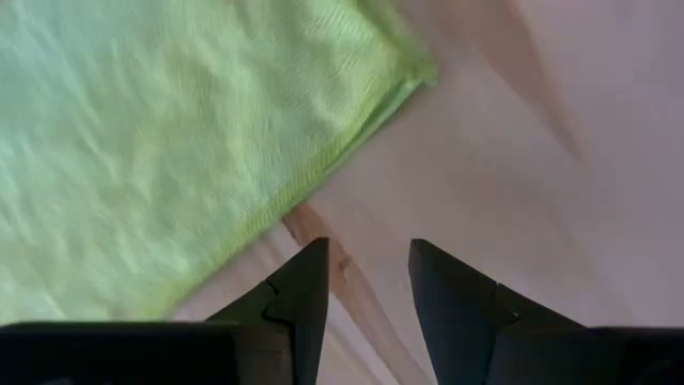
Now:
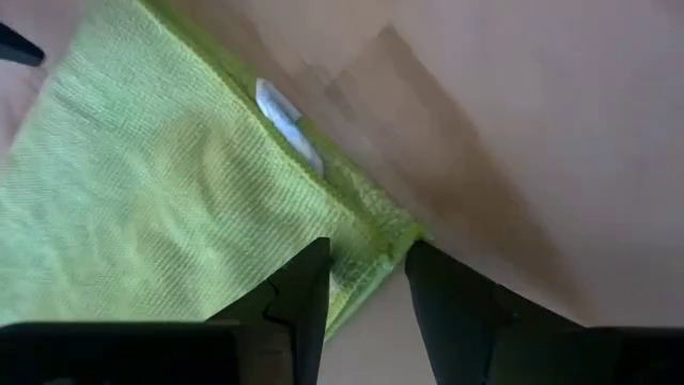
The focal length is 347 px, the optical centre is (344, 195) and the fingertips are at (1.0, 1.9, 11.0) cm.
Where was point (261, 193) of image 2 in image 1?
[297, 16]
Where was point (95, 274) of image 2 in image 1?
[119, 96]
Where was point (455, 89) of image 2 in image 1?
out of view
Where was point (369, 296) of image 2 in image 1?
[391, 115]
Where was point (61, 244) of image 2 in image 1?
[80, 62]
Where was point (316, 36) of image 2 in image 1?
out of view
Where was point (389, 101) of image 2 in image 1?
out of view
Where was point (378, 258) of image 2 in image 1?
[402, 77]
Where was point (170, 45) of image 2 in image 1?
out of view
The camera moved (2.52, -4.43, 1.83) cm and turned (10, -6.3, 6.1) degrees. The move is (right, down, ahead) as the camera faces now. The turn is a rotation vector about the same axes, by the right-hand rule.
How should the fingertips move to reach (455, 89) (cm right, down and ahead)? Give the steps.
Match in image 1: out of view, so can't triangulate
Depth ≈ 10.3 cm
Right of the camera = (x − centre x) × depth / focal length = (455 − 344) × 10.3 / 347 = 3.3 cm
Down from the camera = (y − centre y) × depth / focal length = (89 − 195) × 10.3 / 347 = -3.1 cm
Offset = (right, down, depth) − fingertips = (3.3, -3.1, 10.3) − (1.0, 1.9, 11.0) = (2.3, -5.0, -0.7) cm
Between the fingers? no
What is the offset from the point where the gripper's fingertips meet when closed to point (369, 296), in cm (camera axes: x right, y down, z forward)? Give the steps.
Match in image 1: (391, 115)
Lens distortion: small
With the camera's turn undone = (391, 115) rotated by (-10, 6.3, -6.1) degrees = (423, 169)
Parallax in y = 169 − 296 = -127 px
Pixels from centre = 169 − 195 = -26 px
Depth = (focal length × move down − pixels from centre × move ahead) / parallax = (347 × (-4.43) − (-26) × 1.83) / (-127) = (-1537.21 − (-47.58)) / (-127) = -1489.63 / (-127) = 11.7 cm
Right of the camera = (x − centre x) × depth / focal length = (369 − 344) × 11.7 / 347 = 0.8 cm
Down from the camera = (y − centre y) × depth / focal length = (296 − 195) × 11.7 / 347 = 3.4 cm
Offset = (right, down, depth) − fingertips = (0.8, 3.4, 11.7) − (1.0, 1.9, 11.0) = (-0.2, 1.5, 0.7) cm
Between the fingers? maybe
